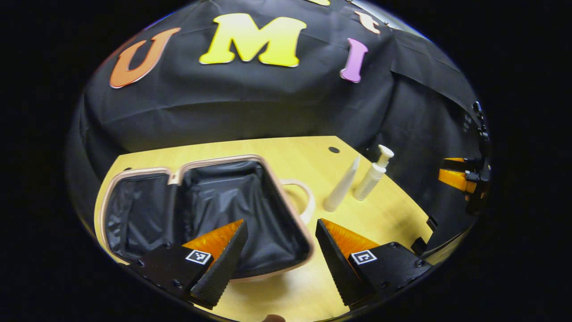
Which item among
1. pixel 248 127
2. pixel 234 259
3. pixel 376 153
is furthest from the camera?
pixel 376 153

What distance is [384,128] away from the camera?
0.740 metres

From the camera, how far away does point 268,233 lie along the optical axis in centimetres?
23.7

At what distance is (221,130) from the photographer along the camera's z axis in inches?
18.02

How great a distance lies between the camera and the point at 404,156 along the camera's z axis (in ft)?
2.192

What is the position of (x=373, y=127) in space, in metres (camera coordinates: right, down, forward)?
(0.586, -0.265, 0.778)

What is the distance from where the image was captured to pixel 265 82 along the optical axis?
397 mm

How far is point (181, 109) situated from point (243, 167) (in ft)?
1.035

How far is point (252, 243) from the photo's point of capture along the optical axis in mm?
212

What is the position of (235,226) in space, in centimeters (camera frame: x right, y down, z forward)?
(-4.7, 6.9, 11.6)

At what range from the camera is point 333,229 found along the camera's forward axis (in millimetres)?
108

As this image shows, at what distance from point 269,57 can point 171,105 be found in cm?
36.0

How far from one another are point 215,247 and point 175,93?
1.598 ft

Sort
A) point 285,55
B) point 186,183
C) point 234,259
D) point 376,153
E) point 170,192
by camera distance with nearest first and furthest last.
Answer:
point 234,259 → point 170,192 → point 186,183 → point 285,55 → point 376,153

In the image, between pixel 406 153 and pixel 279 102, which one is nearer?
pixel 279 102

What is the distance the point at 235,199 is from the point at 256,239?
0.113 meters

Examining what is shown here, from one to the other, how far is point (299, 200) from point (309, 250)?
167 mm

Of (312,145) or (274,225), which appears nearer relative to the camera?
(274,225)

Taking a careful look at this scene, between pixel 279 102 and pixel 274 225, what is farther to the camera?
pixel 279 102

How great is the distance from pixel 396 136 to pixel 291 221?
0.875 meters

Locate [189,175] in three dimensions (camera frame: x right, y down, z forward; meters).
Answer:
(-0.220, 0.032, 0.270)

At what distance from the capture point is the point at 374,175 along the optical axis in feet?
1.032

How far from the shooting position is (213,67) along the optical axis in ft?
0.967
